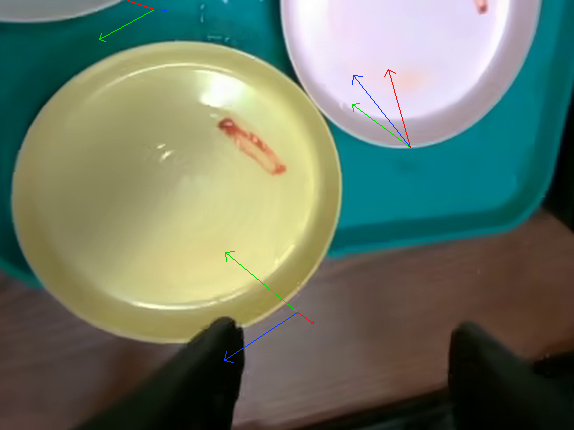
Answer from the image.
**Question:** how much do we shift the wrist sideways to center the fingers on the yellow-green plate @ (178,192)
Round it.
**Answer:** left 11 cm

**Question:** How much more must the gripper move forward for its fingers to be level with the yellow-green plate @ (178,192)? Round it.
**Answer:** 18 cm

